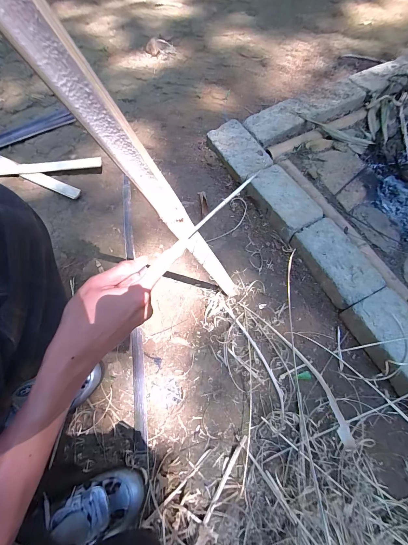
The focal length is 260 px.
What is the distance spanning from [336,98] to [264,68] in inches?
15.61

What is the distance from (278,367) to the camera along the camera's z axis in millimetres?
560

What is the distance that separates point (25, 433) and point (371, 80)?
4.053 feet

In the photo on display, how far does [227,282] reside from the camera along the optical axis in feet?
1.85

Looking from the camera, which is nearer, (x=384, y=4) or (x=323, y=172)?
(x=323, y=172)

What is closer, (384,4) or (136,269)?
(136,269)

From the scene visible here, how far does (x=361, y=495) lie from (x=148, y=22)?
6.231 ft

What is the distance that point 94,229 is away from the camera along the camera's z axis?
717mm

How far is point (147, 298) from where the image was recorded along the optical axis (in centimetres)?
27.2

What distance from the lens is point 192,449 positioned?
1.659 feet

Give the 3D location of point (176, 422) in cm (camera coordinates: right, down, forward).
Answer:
(-5.7, 30.9, 52.6)

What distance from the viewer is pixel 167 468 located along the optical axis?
1.606 feet

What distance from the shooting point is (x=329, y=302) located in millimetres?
619

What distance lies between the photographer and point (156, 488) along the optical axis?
0.47m

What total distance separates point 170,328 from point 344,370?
400mm

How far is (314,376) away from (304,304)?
164 millimetres

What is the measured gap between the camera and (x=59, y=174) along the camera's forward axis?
0.80m

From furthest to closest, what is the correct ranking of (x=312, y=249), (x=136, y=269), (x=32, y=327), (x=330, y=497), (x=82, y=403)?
(x=312, y=249), (x=82, y=403), (x=330, y=497), (x=32, y=327), (x=136, y=269)

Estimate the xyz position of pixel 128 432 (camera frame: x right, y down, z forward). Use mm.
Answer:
(-153, 324, 519)

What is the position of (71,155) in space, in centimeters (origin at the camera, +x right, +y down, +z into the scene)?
(-43.4, -38.1, 83.7)

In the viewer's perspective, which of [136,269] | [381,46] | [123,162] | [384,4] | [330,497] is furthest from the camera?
[384,4]

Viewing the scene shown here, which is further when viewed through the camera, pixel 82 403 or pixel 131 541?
pixel 82 403

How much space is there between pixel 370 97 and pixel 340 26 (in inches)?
27.09
